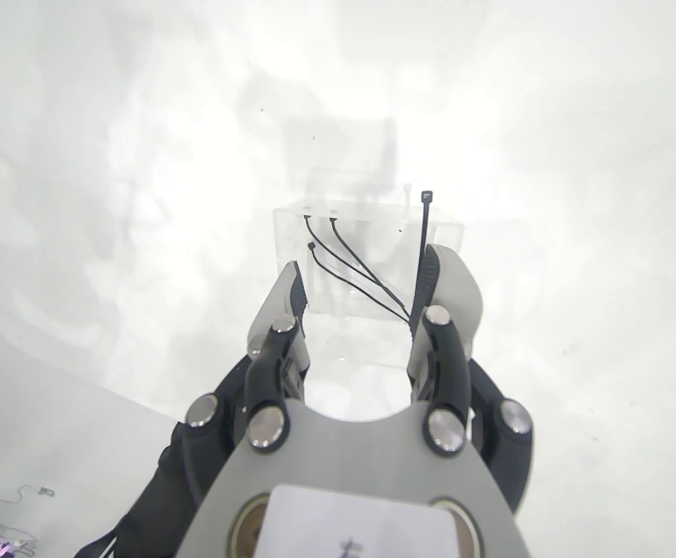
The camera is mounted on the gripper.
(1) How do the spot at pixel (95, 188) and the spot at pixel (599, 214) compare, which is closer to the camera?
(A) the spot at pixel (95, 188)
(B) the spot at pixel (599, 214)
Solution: B
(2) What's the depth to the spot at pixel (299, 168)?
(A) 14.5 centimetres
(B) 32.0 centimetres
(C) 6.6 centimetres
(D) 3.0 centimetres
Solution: A
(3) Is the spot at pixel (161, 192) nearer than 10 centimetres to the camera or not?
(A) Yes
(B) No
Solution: B
